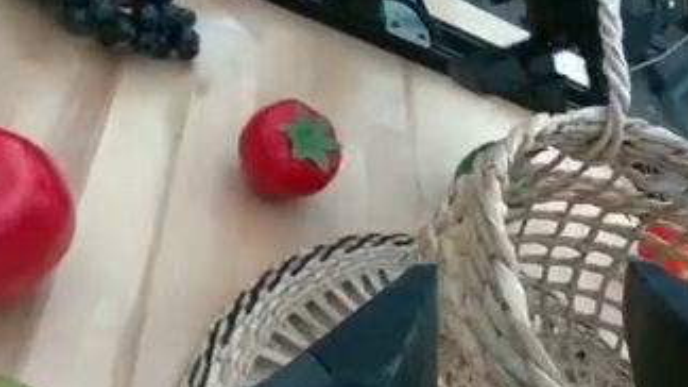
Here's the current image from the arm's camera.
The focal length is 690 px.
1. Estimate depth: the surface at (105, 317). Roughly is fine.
approx. 38cm
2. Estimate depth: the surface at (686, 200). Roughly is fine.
approx. 38cm
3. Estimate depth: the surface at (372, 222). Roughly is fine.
approx. 51cm
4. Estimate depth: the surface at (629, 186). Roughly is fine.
approx. 39cm
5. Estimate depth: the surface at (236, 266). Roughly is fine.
approx. 44cm
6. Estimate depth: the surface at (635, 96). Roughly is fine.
approx. 303cm
